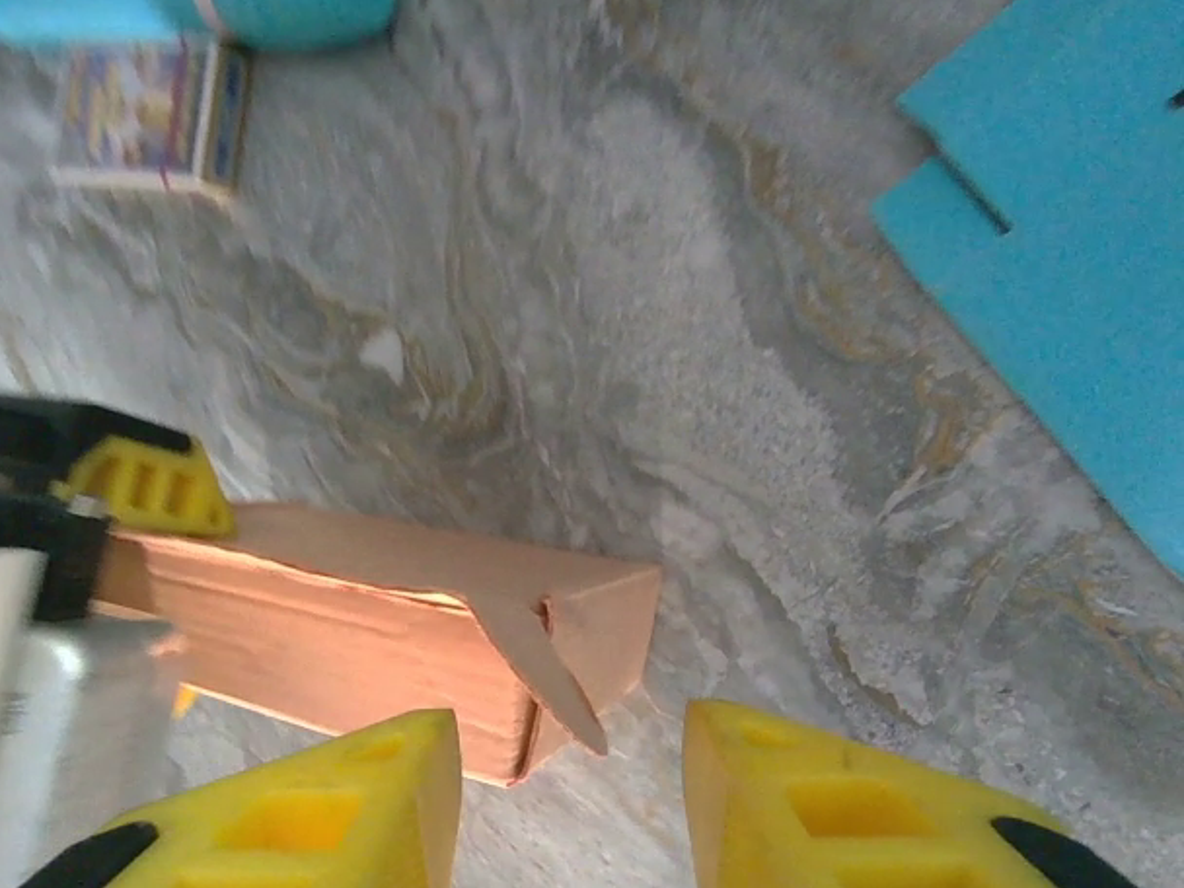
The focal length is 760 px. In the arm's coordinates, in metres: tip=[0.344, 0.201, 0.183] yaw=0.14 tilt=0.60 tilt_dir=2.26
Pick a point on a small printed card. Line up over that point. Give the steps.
Small printed card: at (143, 110)
Where the gripper would land: (736, 586)
Offset right in the image ≈ -0.235 m
Offset up in the image ≈ 0.195 m
Image right, in the arm's axes = (cos(yaw), sin(yaw)) = (cos(0.14), sin(0.14)) = (0.990, 0.140)
Image up, in the arm's axes = (-sin(yaw), cos(yaw)) = (-0.140, 0.990)
Move = offset right × image right + offset up × image up = -0.235 × (0.990, 0.140) + 0.195 × (-0.140, 0.990) = (-0.260, 0.160) m
Goal = tip + move = (0.344, 0.201) + (-0.260, 0.160) = (0.084, 0.361) m
Distance to move = √((-0.260)² + 0.160²) = 0.305 m
Lined up before moving (within 0.02 m)? 0.305 ≥ 0.02, so no
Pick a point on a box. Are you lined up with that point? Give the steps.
Box: at (406, 618)
Where the gripper would land: (736, 586)
Offset right in the image ≈ -0.060 m
Offset up in the image ≈ 0.003 m
Image right, in the arm's axes = (cos(yaw), sin(yaw)) = (cos(0.14), sin(0.14)) = (0.990, 0.140)
Image up, in the arm's axes = (-sin(yaw), cos(yaw)) = (-0.140, 0.990)
Move = offset right × image right + offset up × image up = -0.060 × (0.990, 0.140) + 0.003 × (-0.140, 0.990) = (-0.060, -0.005) m
Goal = tip + move = (0.344, 0.201) + (-0.060, -0.005) = (0.284, 0.196) m
Distance to move = √((-0.060)² + (-0.005)²) = 0.060 m
Lined up (within 0.02 m)? 0.060 ≥ 0.02, so no
